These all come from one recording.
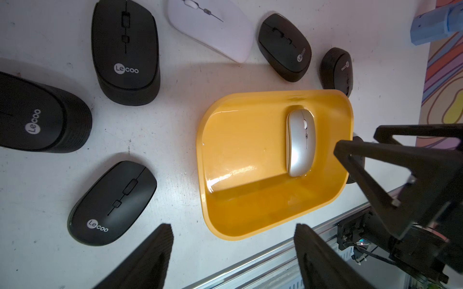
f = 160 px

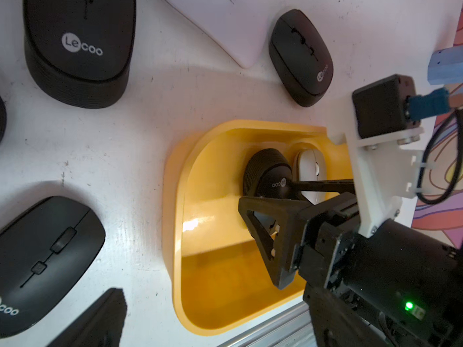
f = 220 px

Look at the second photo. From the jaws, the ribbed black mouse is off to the left as seen in the photo.
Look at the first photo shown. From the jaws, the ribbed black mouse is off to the left as seen in the photo.
